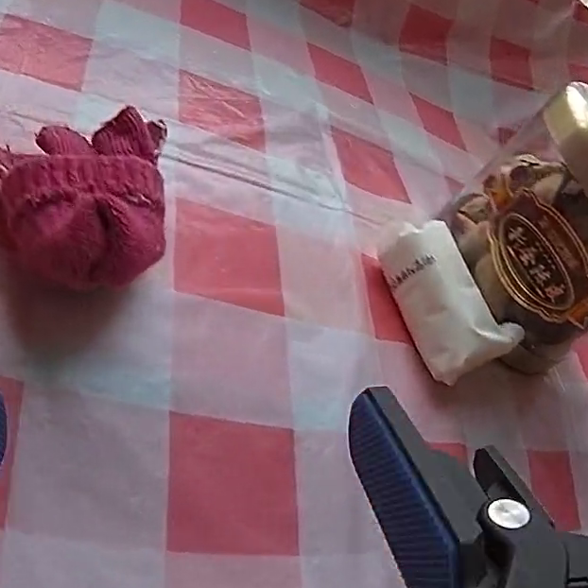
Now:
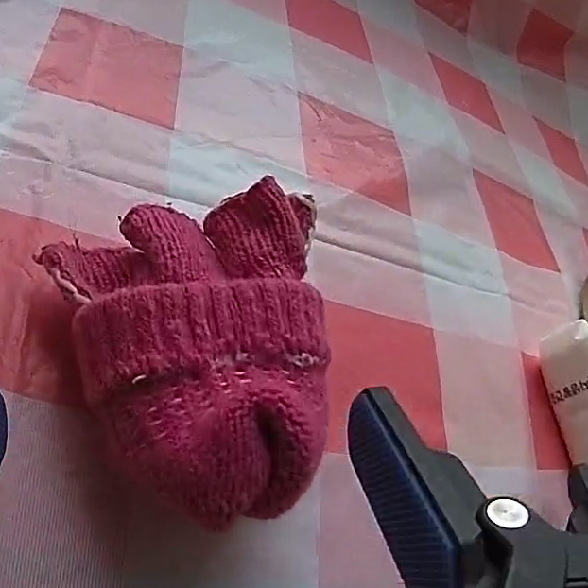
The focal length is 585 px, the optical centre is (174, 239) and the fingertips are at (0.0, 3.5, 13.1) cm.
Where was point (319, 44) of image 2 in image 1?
[204, 37]
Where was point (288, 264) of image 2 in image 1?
[139, 155]
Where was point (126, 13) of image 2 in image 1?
[52, 16]
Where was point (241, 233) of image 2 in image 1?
[111, 140]
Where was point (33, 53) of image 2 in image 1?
out of view
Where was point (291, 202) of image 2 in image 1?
[147, 124]
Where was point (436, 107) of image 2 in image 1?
[305, 82]
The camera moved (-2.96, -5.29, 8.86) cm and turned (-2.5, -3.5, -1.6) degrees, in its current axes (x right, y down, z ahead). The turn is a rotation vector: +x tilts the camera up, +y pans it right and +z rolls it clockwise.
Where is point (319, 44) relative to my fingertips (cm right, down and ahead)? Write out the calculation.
Match in image 1: (204, 37)
Lens distortion: too large to triangulate
Depth ≈ 29.7 cm
Right of the camera ≈ 7.8 cm
Down from the camera ≈ -10.5 cm
Offset = (right, down, depth) - fingertips = (7.8, -10.5, 29.7) - (0.0, 3.5, 13.1) = (7.8, -14.0, 16.6) cm
Between the fingers? no
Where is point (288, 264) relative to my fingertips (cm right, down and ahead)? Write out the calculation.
Match in image 1: (139, 155)
Lens distortion: small
Without the rotation = (139, 155) rotated by (2.5, 3.5, 1.6) degrees = (177, 128)
Disparity in y = 128 - 264 = -136 px
Pixels from centre = 128 - 239 = -111 px
Depth = (focal length * move down - pixels from centre * move ahead) / disparity = (585 * (-5.29) - (-111) * 8.86) / (-136) = (-3094.65 - (-983.46)) / (-136) = -2111.19 / (-136) = 15.5 cm
Right of the camera = (x - centre x) * depth / focal length = (288 - 174) * 15.5 / 585 = 3.0 cm
Down from the camera = (y - centre y) * depth / focal length = (264 - 239) * 15.5 / 585 = 0.7 cm
Offset = (right, down, depth) - fingertips = (3.0, 0.7, 15.5) - (0.0, 3.5, 13.1) = (3.0, -2.8, 2.4) cm
Between the fingers? no
